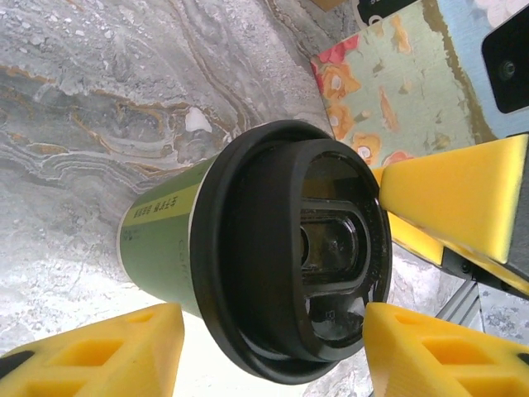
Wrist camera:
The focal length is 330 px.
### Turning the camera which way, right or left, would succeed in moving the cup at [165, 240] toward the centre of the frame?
Left

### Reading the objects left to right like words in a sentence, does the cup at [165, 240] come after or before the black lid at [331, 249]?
Before

